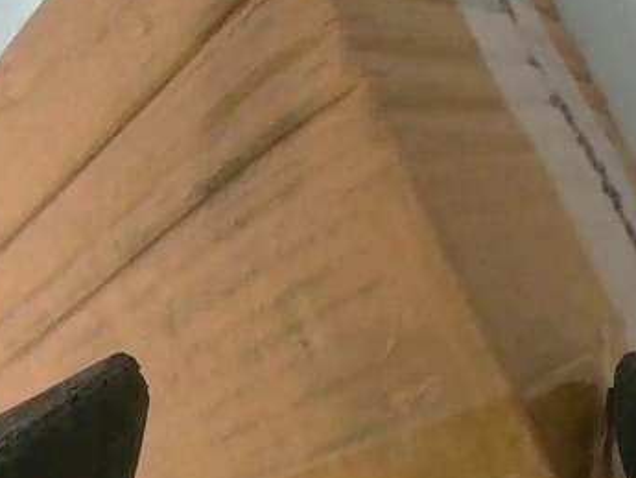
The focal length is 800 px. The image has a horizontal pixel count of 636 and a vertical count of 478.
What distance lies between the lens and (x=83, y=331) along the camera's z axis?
0.200 metres

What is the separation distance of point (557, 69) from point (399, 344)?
0.394 feet

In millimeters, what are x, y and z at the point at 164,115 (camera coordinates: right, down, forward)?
(-33, -27, 178)

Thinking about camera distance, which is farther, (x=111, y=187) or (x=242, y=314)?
(x=111, y=187)

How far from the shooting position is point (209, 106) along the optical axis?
16.8 centimetres

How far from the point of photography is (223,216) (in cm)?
16.7

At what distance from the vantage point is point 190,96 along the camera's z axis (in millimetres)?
172

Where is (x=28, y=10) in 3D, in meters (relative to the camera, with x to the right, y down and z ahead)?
(-0.154, -0.122, 0.441)

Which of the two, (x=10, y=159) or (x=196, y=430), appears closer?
(x=196, y=430)

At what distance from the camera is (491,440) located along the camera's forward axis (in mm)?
128

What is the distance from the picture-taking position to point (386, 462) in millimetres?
142

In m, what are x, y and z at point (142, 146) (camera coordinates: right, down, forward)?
(-0.039, -0.021, 0.183)

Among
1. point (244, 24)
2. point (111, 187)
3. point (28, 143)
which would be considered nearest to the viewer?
point (244, 24)

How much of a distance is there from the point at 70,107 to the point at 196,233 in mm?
54

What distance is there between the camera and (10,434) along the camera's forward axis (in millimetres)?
105

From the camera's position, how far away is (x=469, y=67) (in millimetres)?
177

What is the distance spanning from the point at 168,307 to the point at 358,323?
0.052 meters

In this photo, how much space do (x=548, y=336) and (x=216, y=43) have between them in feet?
0.291

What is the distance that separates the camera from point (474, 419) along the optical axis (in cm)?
13.0

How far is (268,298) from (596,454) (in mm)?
68

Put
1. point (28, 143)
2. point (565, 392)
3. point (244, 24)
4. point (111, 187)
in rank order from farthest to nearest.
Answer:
1. point (28, 143)
2. point (111, 187)
3. point (244, 24)
4. point (565, 392)

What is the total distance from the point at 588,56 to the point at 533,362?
15.2 cm

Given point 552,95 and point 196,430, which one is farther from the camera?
point 552,95
